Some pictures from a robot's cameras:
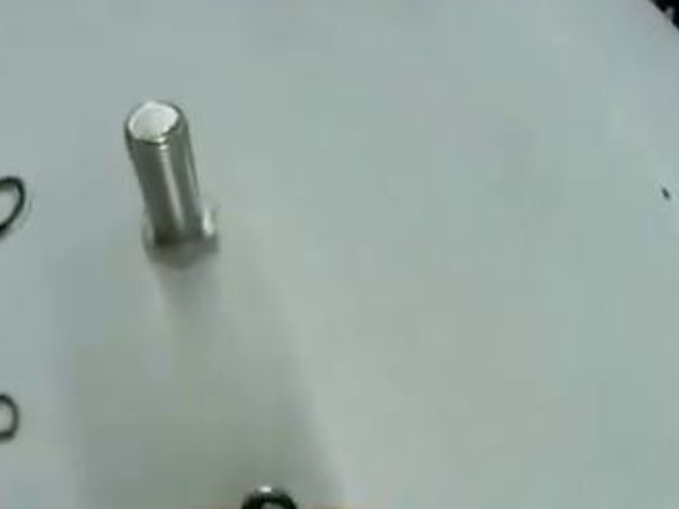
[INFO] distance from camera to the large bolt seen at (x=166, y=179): 127 mm.
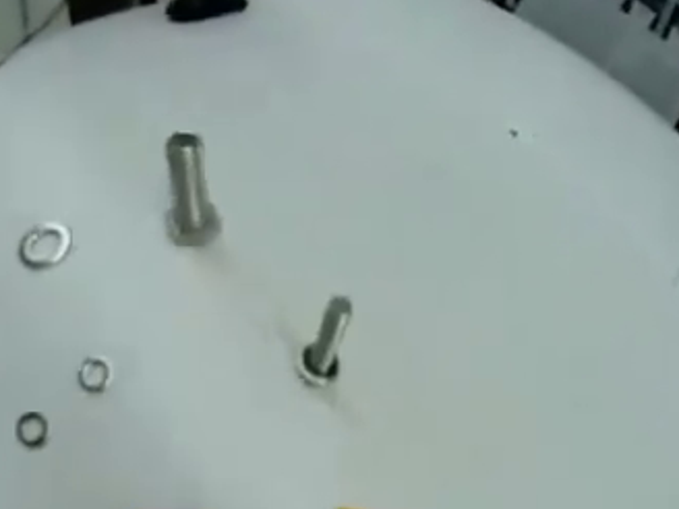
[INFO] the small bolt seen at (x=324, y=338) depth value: 184 mm.
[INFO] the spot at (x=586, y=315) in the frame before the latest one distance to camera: 198 mm.
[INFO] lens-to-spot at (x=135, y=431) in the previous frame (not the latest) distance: 133 mm.
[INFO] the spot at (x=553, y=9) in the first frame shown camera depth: 376 mm.
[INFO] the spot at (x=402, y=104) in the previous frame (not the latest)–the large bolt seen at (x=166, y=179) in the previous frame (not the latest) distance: 151 mm.
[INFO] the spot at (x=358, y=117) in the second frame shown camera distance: 373 mm.
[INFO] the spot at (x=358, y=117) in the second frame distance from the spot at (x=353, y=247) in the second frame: 156 mm.
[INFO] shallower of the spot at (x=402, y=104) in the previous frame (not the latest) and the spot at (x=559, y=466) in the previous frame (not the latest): The spot at (x=559, y=466) in the previous frame (not the latest).
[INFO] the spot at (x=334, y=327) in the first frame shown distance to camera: 167 mm.
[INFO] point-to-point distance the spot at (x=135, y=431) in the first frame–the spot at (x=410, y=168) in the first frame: 168 mm.
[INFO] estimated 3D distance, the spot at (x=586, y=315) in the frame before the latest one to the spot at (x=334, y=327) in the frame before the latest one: 133 mm.
